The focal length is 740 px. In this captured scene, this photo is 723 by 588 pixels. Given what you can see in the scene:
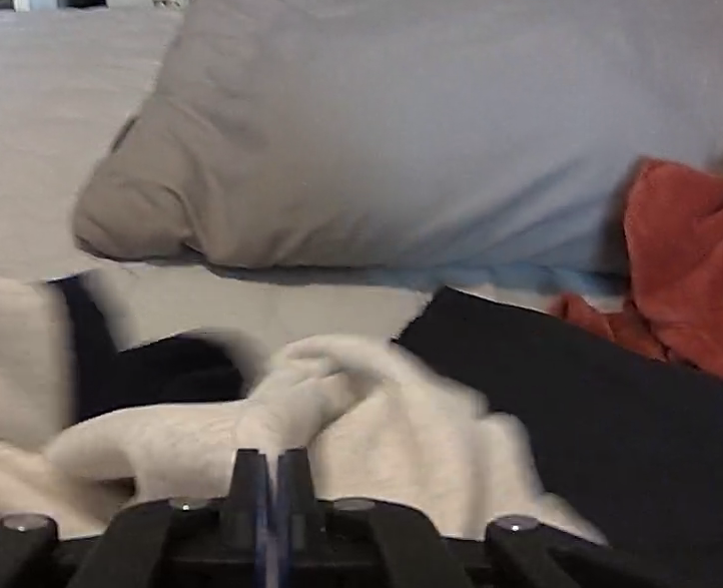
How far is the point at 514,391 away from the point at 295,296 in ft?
0.711

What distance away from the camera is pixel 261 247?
65.9 centimetres

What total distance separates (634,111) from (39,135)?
716mm

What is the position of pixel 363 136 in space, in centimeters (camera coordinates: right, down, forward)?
(0.3, -14.0, 66.4)

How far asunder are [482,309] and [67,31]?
1.081 meters

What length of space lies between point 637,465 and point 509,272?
0.262m

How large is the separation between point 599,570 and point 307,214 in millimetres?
584

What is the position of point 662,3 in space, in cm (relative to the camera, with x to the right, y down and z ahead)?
(36.6, -34.0, 79.7)

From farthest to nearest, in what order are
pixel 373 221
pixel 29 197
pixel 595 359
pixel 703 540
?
pixel 29 197 > pixel 373 221 > pixel 595 359 > pixel 703 540

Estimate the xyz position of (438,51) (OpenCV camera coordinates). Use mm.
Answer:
(80, -241, 723)

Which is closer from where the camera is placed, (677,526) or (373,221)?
(677,526)

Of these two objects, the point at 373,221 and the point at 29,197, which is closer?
the point at 373,221

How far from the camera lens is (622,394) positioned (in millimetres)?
532

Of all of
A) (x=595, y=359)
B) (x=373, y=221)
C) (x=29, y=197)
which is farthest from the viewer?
(x=29, y=197)

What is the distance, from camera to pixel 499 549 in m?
0.088

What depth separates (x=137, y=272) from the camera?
26.21 inches

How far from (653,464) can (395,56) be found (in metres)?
0.456

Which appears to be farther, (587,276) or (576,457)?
(587,276)

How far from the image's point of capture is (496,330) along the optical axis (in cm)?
59.0

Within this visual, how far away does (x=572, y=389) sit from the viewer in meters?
0.539

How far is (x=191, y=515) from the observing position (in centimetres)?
9.7

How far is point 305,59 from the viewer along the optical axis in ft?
2.485

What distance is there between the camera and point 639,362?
0.546 metres
